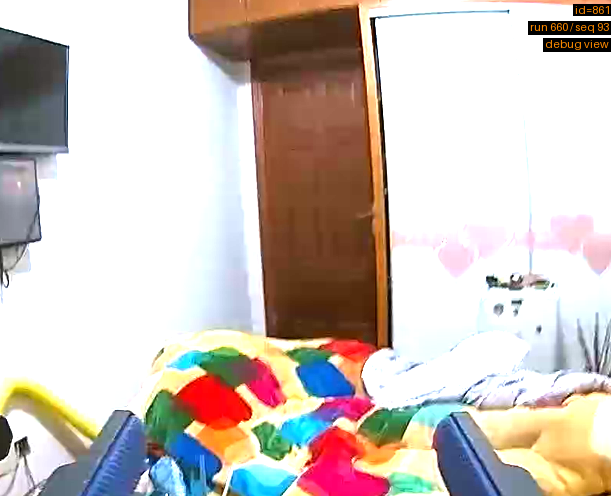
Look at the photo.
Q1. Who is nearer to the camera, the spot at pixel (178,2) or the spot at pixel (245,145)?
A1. the spot at pixel (178,2)

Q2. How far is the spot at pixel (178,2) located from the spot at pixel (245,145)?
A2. 3.6 ft

